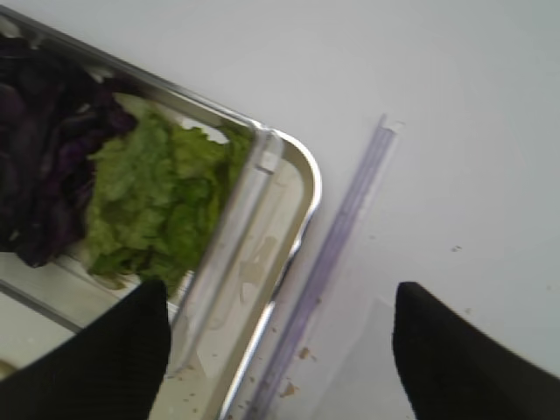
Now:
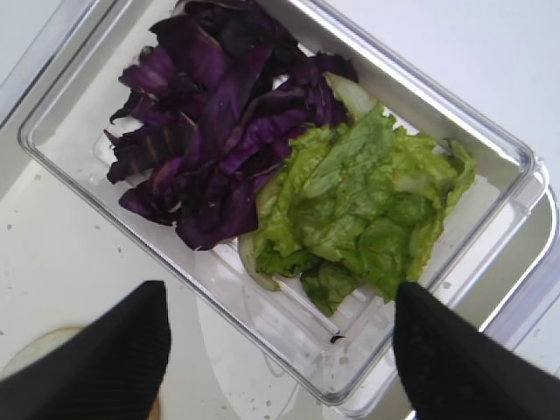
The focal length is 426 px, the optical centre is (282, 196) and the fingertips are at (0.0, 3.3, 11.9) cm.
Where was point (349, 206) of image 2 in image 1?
[146, 200]
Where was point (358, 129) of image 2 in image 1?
[137, 134]
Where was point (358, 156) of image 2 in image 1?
[142, 156]
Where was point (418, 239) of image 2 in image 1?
[206, 214]
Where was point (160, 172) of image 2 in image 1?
out of view
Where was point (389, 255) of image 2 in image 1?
[188, 234]
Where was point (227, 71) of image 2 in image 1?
[26, 109]
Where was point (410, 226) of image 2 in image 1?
[196, 205]
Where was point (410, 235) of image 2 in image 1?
[198, 213]
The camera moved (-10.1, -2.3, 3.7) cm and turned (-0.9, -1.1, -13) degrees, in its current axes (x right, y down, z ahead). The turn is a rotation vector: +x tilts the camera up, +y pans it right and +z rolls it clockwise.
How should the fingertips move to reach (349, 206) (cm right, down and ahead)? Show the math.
Same point in image 1: (146, 200)
Lens distortion: small
Without the rotation = (146, 200) rotated by (0.9, 1.1, 13) degrees = (158, 164)
Parallax in x = 158 - 349 = -191 px
Pixels from centre = 158 - 282 = -124 px
Depth = (focal length * move right - pixels from centre * move ahead) / parallax = (426 * (-10.1) - (-124) * 3.7) / (-191) = (-4302.6 - (-458.8)) / (-191) = -3843.8 / (-191) = 20.1 cm
Right of the camera = (x - centre x) * depth / focal length = (349 - 282) * 20.1 / 426 = 3.2 cm
Down from the camera = (y - centre y) * depth / focal length = (206 - 196) * 20.1 / 426 = 0.5 cm
Offset = (right, down, depth) - fingertips = (3.2, 0.5, 20.1) - (0.0, 3.3, 11.9) = (3.2, -2.8, 8.2) cm
Between the fingers? no
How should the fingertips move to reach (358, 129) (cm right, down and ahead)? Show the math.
Same point in image 1: (137, 134)
Lens distortion: small
Without the rotation = (137, 134) rotated by (0.9, 1.1, 13) degrees = (164, 98)
Parallax in x = 164 - 358 = -194 px
Pixels from centre = 164 - 282 = -118 px
Depth = (focal length * move right - pixels from centre * move ahead) / parallax = (426 * (-10.1) - (-118) * 3.7) / (-194) = (-4302.6 - (-436.6)) / (-194) = -3866 / (-194) = 19.9 cm
Right of the camera = (x - centre x) * depth / focal length = (358 - 282) * 19.9 / 426 = 3.6 cm
Down from the camera = (y - centre y) * depth / focal length = (129 - 196) * 19.9 / 426 = -3.1 cm
Offset = (right, down, depth) - fingertips = (3.6, -3.1, 19.9) - (0.0, 3.3, 11.9) = (3.6, -6.4, 8.0) cm
Between the fingers? no
